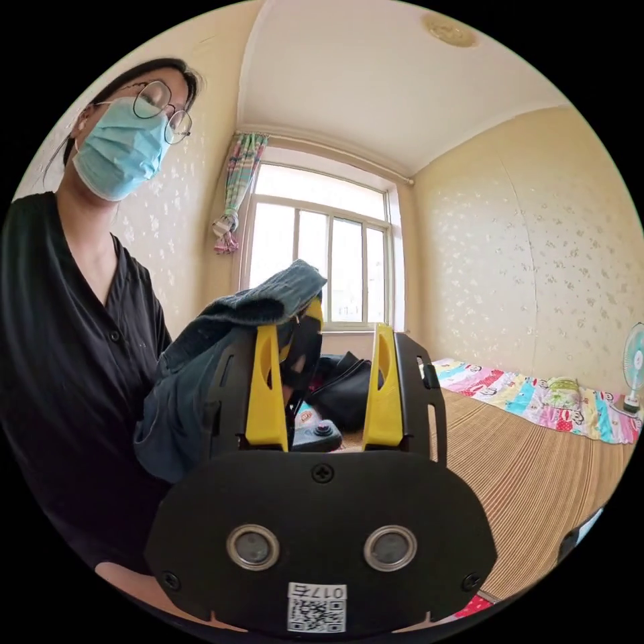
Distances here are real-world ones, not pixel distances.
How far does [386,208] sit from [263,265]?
2.18 meters

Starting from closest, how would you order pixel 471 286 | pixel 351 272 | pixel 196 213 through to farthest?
pixel 196 213 → pixel 471 286 → pixel 351 272

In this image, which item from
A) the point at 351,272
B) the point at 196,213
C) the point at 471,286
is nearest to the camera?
the point at 196,213

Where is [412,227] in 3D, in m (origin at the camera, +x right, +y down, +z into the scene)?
(1.423, -1.559, 2.459)

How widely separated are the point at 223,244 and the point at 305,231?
1.08 meters

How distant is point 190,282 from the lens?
1.34 meters

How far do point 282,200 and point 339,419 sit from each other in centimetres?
252.3

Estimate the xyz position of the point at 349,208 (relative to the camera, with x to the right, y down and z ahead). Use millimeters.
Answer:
(427, -1750, 2427)

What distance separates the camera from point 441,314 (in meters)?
2.21

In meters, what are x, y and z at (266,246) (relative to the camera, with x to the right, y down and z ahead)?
(-0.638, -0.974, 2.072)

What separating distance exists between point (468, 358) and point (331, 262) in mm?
2077

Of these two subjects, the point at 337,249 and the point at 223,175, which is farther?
the point at 337,249

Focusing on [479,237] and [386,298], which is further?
[386,298]

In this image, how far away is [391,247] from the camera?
2597 millimetres

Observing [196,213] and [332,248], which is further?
[332,248]

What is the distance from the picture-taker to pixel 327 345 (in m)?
2.11

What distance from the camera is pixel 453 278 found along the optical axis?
1997mm

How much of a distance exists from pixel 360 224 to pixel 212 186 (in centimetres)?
201.0

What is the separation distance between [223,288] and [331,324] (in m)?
1.31

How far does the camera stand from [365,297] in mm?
2518

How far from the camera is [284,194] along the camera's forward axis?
2127 millimetres

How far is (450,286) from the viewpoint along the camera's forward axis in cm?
204.7

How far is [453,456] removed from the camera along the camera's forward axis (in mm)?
532
